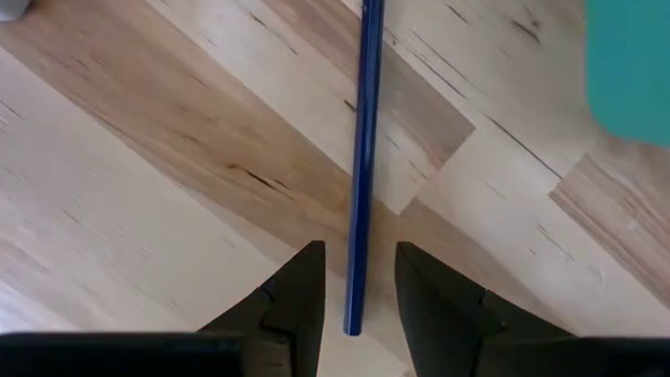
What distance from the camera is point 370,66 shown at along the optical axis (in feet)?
0.435

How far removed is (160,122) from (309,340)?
0.100 m

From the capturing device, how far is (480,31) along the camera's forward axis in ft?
0.446

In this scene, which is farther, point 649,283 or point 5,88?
point 649,283

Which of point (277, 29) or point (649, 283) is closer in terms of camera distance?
point (277, 29)

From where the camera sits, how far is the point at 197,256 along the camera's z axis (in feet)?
0.468

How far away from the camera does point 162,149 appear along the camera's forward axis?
0.136 meters

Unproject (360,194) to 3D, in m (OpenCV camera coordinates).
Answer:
(0.009, 0.002, 0.139)

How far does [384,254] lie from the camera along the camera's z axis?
0.147 m

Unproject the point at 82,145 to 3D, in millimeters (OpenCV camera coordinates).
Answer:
(-91, -16, 134)

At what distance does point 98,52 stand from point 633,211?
0.693 feet

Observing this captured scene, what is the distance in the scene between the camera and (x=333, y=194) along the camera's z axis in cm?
14.2

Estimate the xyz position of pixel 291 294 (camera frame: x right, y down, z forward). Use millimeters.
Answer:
(-8, 20, 71)

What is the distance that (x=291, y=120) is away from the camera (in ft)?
0.449

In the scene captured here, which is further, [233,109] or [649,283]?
[649,283]

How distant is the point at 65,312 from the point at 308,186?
4.22 inches

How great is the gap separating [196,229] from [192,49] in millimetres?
65

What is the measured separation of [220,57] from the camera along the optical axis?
0.132m

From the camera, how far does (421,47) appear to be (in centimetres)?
13.6

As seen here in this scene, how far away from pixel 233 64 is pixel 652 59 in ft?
0.473

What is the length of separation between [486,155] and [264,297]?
0.107 meters
